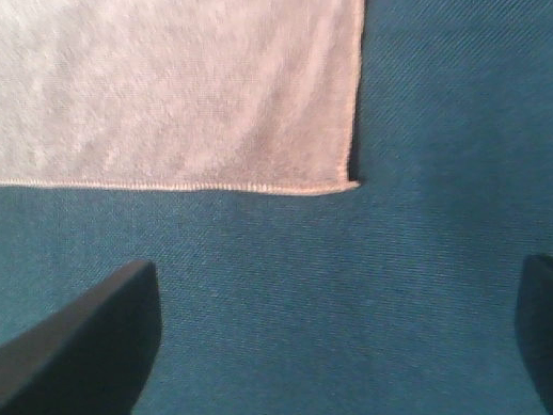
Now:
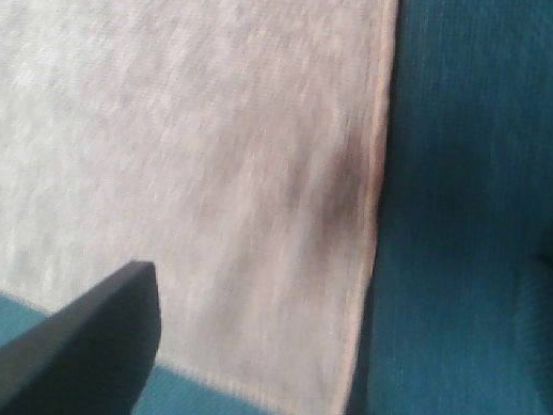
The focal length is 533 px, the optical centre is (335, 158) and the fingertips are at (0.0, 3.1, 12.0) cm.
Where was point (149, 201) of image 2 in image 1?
[205, 76]
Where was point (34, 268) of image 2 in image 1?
[98, 155]
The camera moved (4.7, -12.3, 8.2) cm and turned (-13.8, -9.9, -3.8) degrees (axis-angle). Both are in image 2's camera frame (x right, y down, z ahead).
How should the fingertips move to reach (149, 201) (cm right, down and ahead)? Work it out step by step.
In image 1: (205, 76)
Lens distortion: small
Without the rotation = (205, 76) rotated by (13.8, 9.9, 3.8) degrees = (305, -65)
Parallax in y = -65 − 201 = -266 px
Pixels from centre = -65 − 158 = -223 px
Depth = (focal length × move down − pixels from centre × move ahead) / parallax = (533 × (-12.3) − (-223) × 8.2) / (-266) = (-6555.9 − (-1828.6)) / (-266) = -4727.3 / (-266) = 17.8 cm
Right of the camera = (x − centre x) × depth / focal length = (149 − 335) × 17.8 / 533 = -6.2 cm
Down from the camera = (y − centre y) × depth / focal length = (201 − 158) × 17.8 / 533 = 1.4 cm
Offset = (right, down, depth) − fingertips = (-6.2, 1.4, 17.8) − (0.0, 3.1, 12.0) = (-6.2, -1.7, 5.8) cm
Between the fingers? no
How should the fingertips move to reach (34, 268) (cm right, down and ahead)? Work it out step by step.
In image 1: (98, 155)
Lens distortion: small
Without the rotation = (98, 155) rotated by (13.8, 9.9, 3.8) degrees = (201, 15)
Parallax in y = 15 − 268 = -253 px
Pixels from centre = 15 − 158 = -143 px
Depth = (focal length × move down − pixels from centre × move ahead) / parallax = (533 × (-12.3) − (-143) × 8.2) / (-253) = (-6555.9 − (-1172.6)) / (-253) = -5383.3 / (-253) = 21.3 cm
Right of the camera ≈ -11.9 cm
Down from the camera ≈ 4.3 cm
Offset = (right, down, depth) − fingertips = (-11.9, 4.3, 21.3) − (0.0, 3.1, 12.0) = (-11.9, 1.2, 9.3) cm
Between the fingers? no
